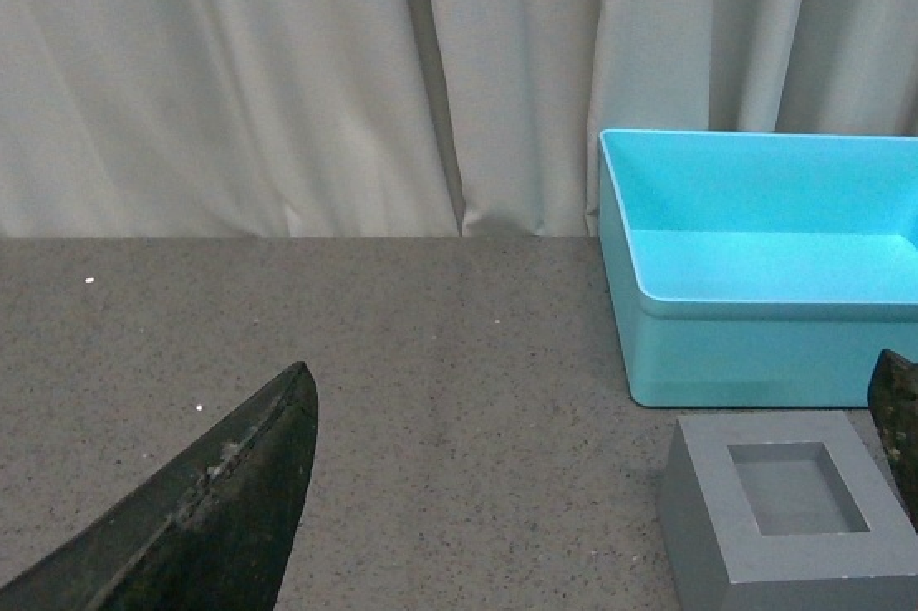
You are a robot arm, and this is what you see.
Prompt: how far forward along the tool axis is the box located at (x=794, y=545) relative to the finger tips
Response: 10.4 centimetres

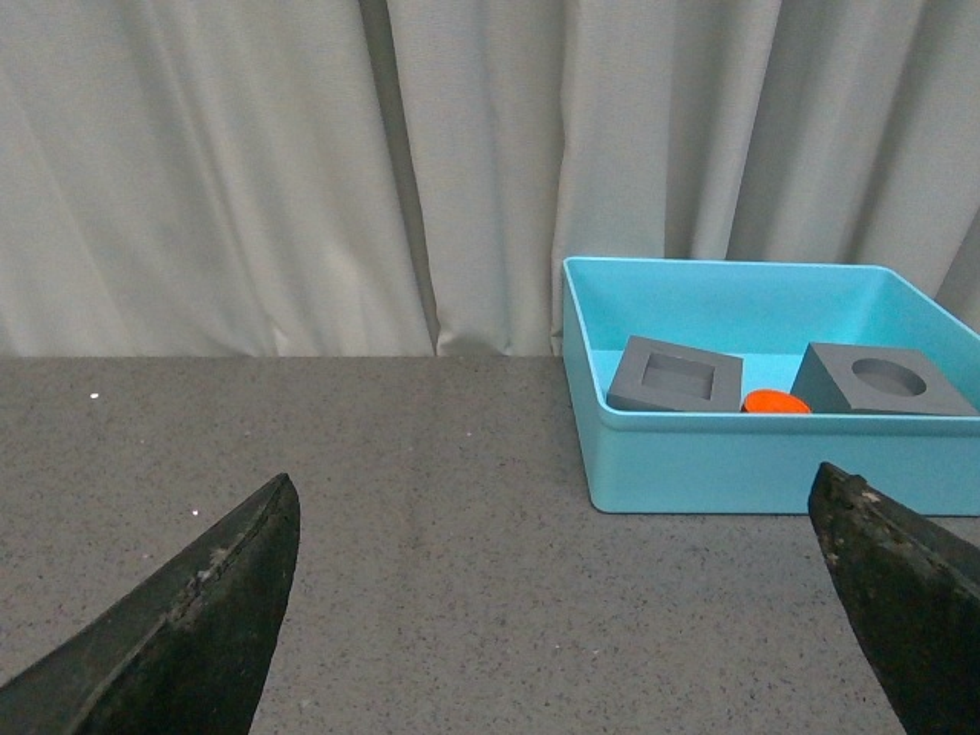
Prompt: how far forward along the tool axis is the box located at (x=699, y=473) relative to the finger tips
Response: 25.4 centimetres

